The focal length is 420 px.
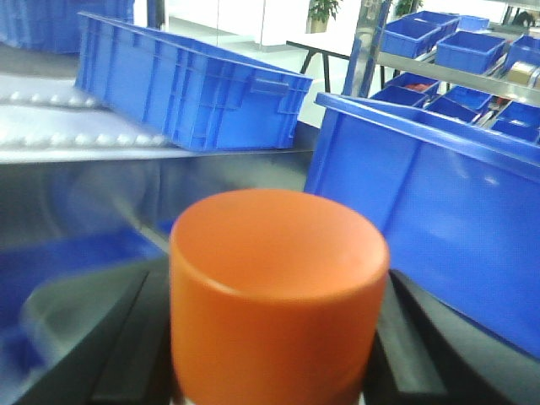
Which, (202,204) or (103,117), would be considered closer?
(202,204)

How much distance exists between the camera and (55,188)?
0.437m

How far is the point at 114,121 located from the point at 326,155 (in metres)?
0.457

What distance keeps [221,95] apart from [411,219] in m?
0.408

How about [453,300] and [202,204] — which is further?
[453,300]

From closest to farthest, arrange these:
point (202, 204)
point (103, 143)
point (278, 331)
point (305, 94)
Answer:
point (278, 331), point (202, 204), point (103, 143), point (305, 94)

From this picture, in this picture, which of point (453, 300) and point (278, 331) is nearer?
point (278, 331)

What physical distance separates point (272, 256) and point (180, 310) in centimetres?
2.1

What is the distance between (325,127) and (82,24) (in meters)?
0.661

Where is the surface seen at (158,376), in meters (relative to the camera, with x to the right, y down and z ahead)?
(-0.021, 0.035, 0.079)

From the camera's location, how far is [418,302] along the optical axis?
9.2 centimetres

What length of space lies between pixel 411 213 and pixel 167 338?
436mm

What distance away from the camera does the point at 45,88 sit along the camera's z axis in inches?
34.37

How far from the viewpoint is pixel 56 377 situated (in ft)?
0.235

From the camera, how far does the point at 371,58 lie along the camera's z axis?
81.9 cm

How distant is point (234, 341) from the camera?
0.073 meters

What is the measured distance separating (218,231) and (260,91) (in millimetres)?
745

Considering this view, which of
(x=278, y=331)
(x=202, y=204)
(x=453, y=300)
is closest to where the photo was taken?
(x=278, y=331)

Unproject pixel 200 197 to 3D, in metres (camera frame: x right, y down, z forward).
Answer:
(-0.104, 0.014, 0.627)

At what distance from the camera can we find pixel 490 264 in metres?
0.438

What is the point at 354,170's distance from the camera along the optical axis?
1.706 ft

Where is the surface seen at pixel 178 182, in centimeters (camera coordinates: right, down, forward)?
(-12.3, -0.8, 56.7)

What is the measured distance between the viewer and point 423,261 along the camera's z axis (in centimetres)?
48.1
